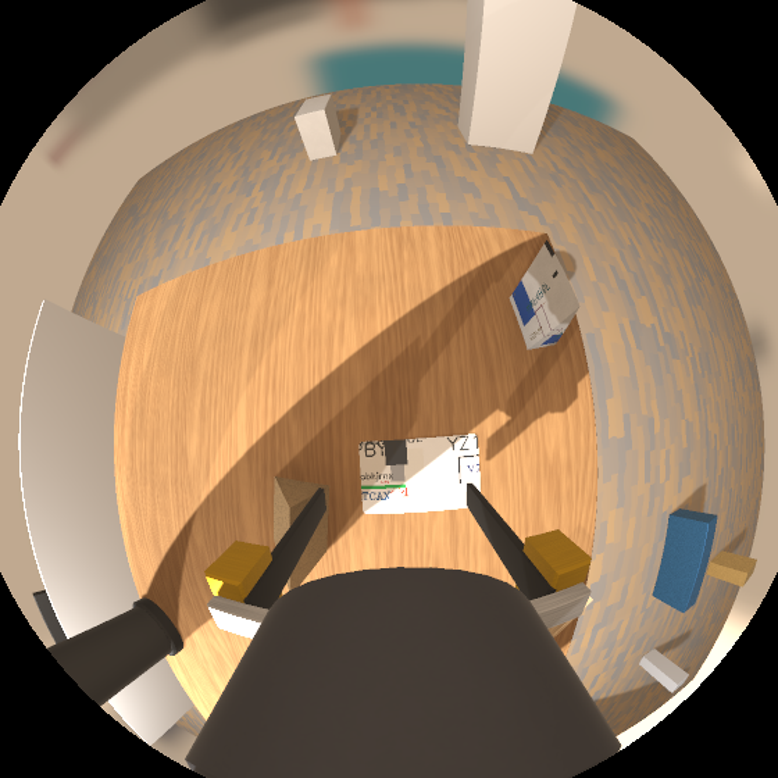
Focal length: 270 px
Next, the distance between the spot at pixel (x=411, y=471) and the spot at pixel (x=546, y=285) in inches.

~6.2 inches

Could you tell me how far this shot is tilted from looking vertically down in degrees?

~11 deg

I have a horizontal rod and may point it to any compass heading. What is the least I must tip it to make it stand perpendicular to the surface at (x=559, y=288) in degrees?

~0 deg

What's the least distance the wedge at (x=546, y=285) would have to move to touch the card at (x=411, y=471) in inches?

~3.2 inches

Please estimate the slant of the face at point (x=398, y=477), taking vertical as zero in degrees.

~90 deg

